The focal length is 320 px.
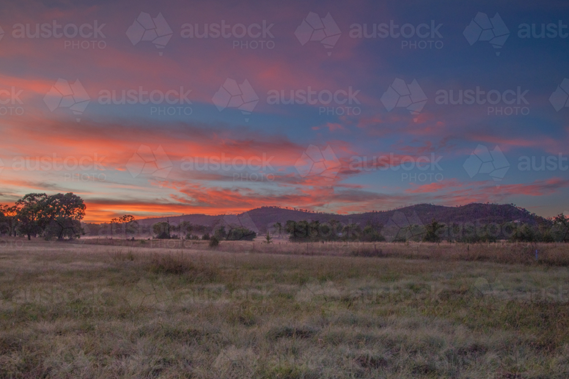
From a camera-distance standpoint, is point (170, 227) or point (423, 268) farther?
point (170, 227)

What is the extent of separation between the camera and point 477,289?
10.8 meters

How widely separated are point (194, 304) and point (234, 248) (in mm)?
26451

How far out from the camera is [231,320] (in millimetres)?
6568

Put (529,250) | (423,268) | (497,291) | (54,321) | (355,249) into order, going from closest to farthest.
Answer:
(54,321) → (497,291) → (423,268) → (529,250) → (355,249)

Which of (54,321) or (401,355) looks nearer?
(401,355)

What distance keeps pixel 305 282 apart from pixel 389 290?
3334 mm

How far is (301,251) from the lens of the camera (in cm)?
2897

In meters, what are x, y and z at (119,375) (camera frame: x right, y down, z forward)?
(-2.09, 2.36, 3.96)

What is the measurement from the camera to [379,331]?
227 inches

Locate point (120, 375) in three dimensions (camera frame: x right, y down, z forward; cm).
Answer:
(-207, 236, 394)

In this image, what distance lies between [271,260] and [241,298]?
1059 cm

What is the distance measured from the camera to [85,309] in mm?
7175

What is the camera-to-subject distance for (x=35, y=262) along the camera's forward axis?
1597 centimetres

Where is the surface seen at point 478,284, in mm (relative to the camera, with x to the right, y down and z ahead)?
(7196, 3552, 11967)

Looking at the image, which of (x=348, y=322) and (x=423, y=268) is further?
(x=423, y=268)

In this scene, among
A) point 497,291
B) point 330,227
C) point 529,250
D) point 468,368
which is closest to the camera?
point 468,368

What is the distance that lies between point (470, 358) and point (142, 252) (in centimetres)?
1968

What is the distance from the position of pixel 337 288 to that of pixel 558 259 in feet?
52.6

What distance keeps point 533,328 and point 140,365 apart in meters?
7.46

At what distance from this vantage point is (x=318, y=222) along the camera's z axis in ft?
231

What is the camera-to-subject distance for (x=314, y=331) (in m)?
5.84

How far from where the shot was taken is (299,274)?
14178mm
